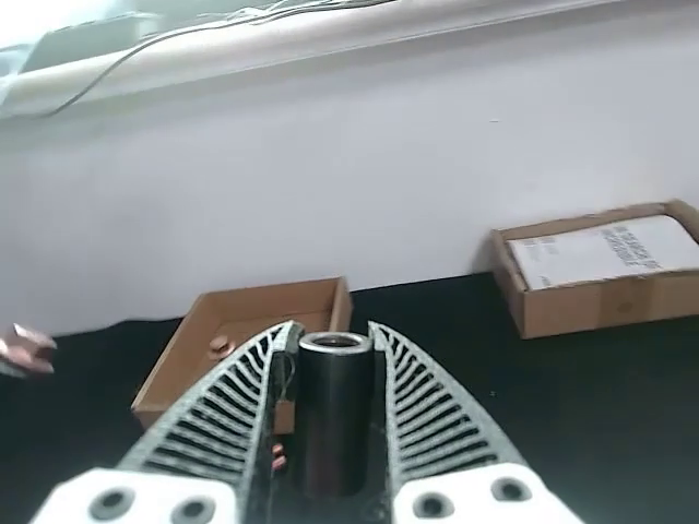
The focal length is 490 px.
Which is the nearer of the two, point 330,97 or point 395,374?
point 395,374

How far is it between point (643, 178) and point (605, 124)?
0.235ft

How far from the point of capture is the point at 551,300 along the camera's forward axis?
0.41m

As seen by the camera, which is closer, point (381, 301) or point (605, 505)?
point (605, 505)

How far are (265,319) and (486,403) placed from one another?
24.4 centimetres

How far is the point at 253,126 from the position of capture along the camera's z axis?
46.4 cm

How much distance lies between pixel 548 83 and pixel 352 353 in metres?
0.41

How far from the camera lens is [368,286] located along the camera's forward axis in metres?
0.54

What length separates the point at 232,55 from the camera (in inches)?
16.66

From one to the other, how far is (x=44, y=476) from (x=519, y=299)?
1.319 ft

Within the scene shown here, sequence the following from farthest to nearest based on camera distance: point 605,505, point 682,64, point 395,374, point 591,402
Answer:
point 682,64 → point 591,402 → point 605,505 → point 395,374

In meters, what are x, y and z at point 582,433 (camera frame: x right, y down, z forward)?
(0.147, 0.114, 0.329)

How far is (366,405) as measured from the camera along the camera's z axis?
0.404 ft

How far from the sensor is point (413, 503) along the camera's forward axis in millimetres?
75

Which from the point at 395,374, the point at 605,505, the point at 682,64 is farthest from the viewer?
the point at 682,64

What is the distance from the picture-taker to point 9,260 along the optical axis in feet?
1.78

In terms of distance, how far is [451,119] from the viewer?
18.08 inches

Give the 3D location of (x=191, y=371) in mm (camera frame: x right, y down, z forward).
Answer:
(-152, 98, 443)

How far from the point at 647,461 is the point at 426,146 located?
1.012ft

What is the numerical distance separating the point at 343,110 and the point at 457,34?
0.386 ft

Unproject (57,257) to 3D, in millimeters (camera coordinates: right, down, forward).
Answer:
(-330, -6, 538)

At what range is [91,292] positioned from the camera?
55.8 cm
